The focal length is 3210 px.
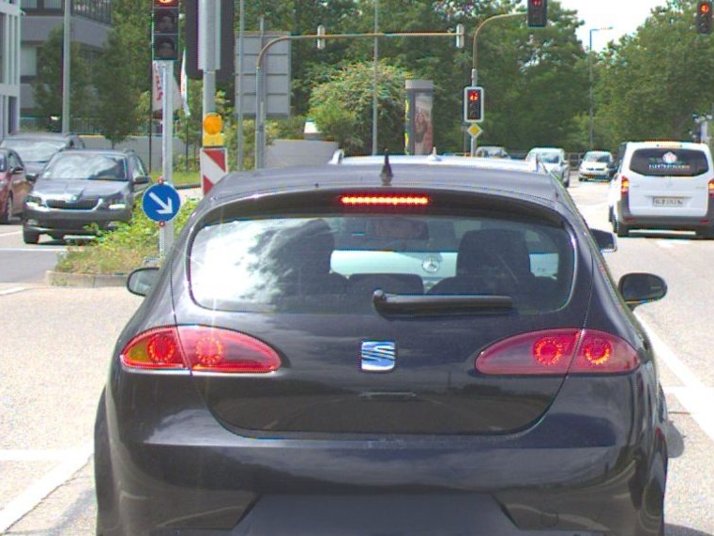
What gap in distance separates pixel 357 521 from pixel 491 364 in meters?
0.59

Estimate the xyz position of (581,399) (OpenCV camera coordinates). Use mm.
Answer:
(642, 373, 9193)

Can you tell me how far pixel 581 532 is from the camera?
914cm

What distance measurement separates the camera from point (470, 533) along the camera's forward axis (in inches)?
358

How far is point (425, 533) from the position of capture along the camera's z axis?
9.10m

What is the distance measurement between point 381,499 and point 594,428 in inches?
25.6

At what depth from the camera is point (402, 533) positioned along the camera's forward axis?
29.8ft

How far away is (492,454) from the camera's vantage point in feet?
30.0

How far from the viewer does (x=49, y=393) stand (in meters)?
19.7

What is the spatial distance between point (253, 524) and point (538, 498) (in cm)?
82

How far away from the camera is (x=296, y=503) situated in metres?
8.95

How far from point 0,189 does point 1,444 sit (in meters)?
43.6

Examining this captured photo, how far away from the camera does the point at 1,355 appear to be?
2323 centimetres

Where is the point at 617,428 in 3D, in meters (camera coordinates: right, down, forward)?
(0.75, 0.46, 9.25)

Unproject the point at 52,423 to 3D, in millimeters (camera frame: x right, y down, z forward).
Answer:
(-1647, 835, 17485)

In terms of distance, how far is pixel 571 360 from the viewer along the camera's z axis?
9.28m
